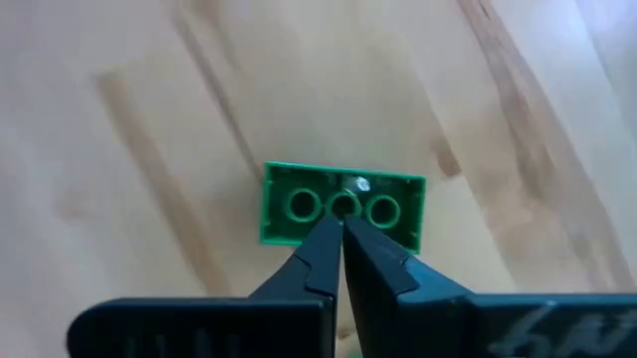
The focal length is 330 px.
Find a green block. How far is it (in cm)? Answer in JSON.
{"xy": [344, 207], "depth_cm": 12.4}
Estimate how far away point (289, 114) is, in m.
0.145
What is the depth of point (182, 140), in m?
0.141
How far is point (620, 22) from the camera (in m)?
0.158
